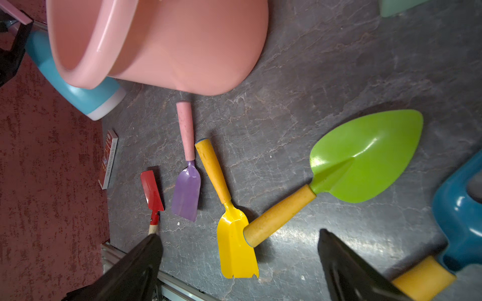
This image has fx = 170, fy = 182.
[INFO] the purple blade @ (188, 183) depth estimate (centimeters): 33
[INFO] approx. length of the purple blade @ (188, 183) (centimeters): 10
